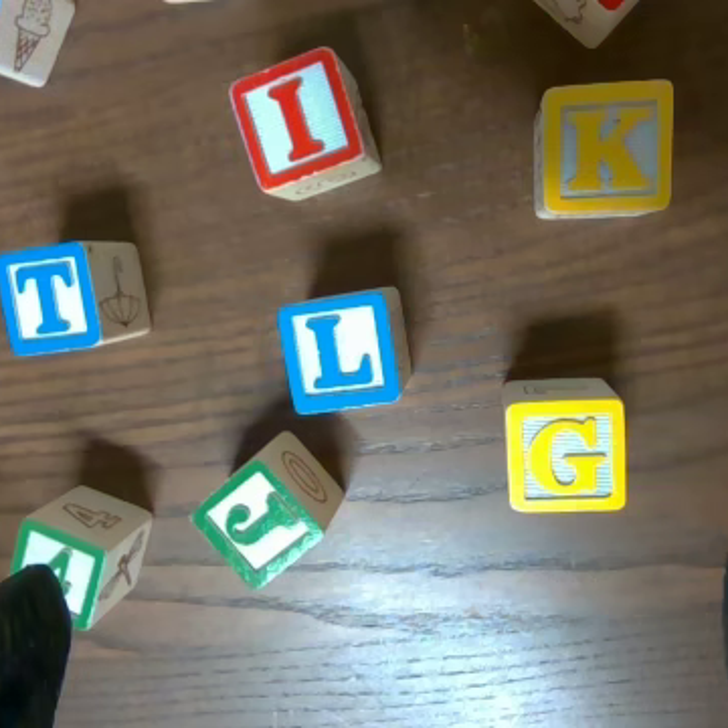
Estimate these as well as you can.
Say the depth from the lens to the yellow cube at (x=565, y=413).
About 17.0 cm.
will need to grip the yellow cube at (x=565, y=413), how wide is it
3.0 cm or so.
